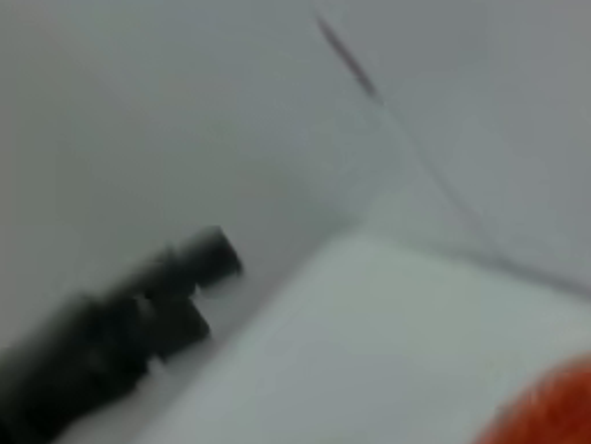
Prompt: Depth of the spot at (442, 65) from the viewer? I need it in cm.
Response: ~49.5 cm

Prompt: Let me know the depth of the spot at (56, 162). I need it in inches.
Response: ~33.2 in

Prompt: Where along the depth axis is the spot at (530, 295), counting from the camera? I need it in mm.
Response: ~607 mm

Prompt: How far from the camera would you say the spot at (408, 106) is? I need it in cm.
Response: ~54.2 cm

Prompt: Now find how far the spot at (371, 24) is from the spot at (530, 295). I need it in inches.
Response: ~6.3 in

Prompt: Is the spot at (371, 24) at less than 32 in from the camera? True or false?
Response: True

